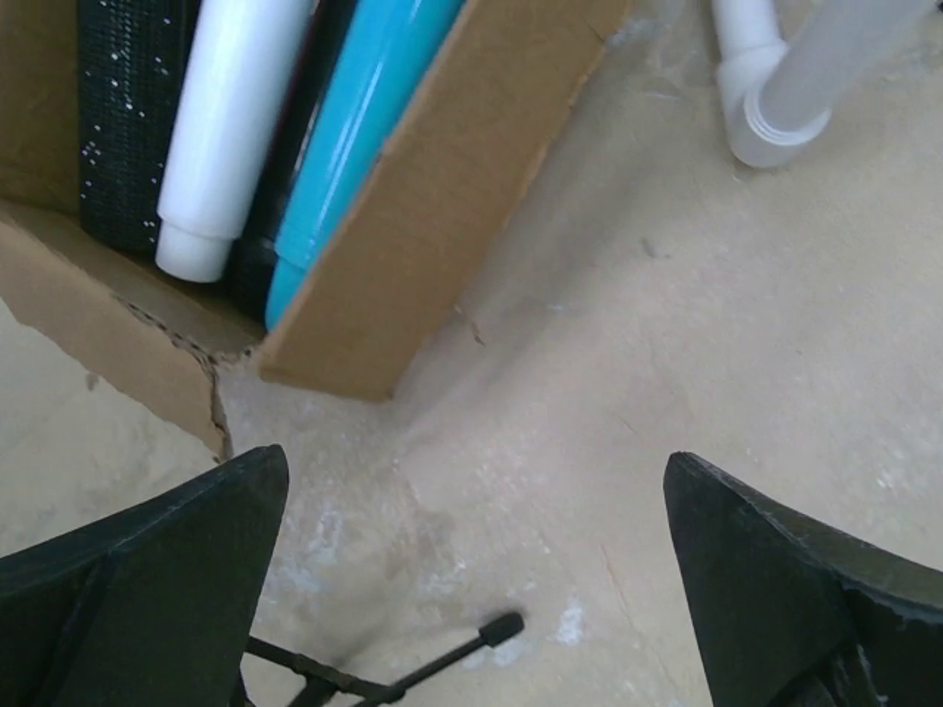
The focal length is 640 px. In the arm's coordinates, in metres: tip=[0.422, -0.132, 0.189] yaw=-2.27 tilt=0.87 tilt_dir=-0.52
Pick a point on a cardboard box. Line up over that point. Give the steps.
Cardboard box: at (148, 327)
Where the gripper would land: (557, 409)
Offset right in the image ≈ -0.115 m
Offset up in the image ≈ 0.033 m
Image right, in the arm's axes = (cos(yaw), sin(yaw)) = (cos(-2.27), sin(-2.27)) = (-0.644, -0.765)
Image up, in the arm's axes = (-sin(yaw), cos(yaw)) = (0.765, -0.644)
Move = offset right × image right + offset up × image up = -0.115 × (-0.644, -0.765) + 0.033 × (0.765, -0.644) = (0.099, 0.067) m
New position = tip + move = (0.422, -0.132) + (0.099, 0.067) = (0.521, -0.065) m
Distance to move = √(0.099² + 0.067²) = 0.120 m
Lined up already (within 0.02 m)? 0.120 ≥ 0.02, so no
